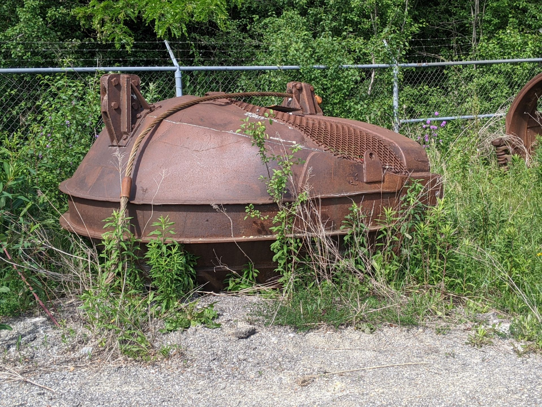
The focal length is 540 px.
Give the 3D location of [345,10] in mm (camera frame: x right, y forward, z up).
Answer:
(1525, 11039, 3976)

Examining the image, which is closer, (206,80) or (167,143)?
(167,143)

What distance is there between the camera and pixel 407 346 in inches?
130

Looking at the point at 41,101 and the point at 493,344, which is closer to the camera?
the point at 493,344

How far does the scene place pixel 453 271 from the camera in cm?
410

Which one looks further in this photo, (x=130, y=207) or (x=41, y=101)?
(x=41, y=101)

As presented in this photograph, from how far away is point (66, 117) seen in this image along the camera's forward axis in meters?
5.34

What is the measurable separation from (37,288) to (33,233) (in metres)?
0.64

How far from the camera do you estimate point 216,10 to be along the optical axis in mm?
9305

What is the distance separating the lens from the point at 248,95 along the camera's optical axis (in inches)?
179

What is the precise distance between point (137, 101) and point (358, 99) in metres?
3.98

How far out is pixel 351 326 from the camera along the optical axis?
3561 mm

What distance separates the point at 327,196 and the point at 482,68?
23.1ft

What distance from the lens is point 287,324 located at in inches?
140

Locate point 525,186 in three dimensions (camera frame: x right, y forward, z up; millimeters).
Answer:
(2902, 6117, 192)

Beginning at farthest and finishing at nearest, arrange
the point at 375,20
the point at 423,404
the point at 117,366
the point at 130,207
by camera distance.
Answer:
the point at 375,20, the point at 130,207, the point at 117,366, the point at 423,404

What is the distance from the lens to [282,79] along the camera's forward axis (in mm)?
7211

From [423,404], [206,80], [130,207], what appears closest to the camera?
[423,404]

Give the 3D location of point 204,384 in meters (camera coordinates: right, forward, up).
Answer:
(-0.36, 2.91, -0.98)

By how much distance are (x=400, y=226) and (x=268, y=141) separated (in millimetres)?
1137

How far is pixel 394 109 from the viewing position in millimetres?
7590

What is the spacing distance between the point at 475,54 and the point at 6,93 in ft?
28.3

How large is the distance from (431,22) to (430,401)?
1162 centimetres
